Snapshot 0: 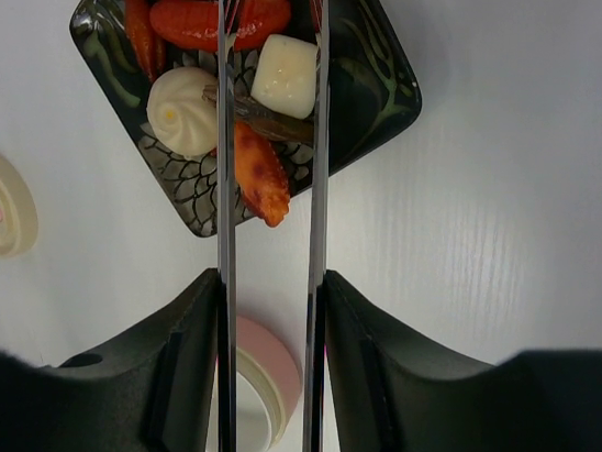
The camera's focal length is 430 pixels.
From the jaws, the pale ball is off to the left as seen in the photo.
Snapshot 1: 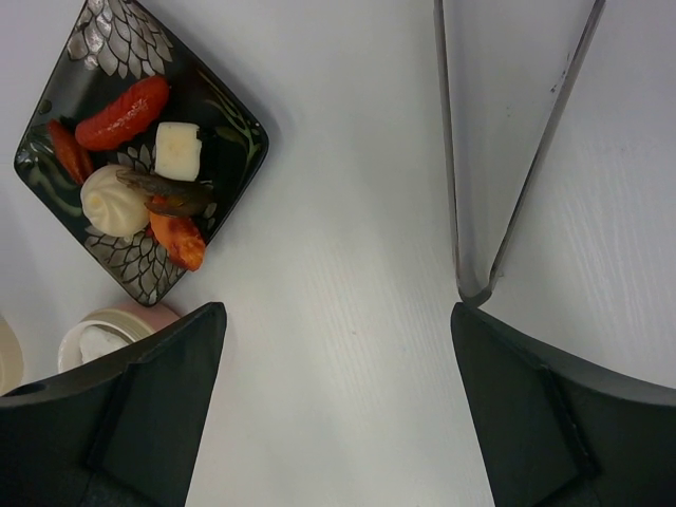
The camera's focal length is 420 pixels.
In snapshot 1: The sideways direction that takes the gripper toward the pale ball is left.
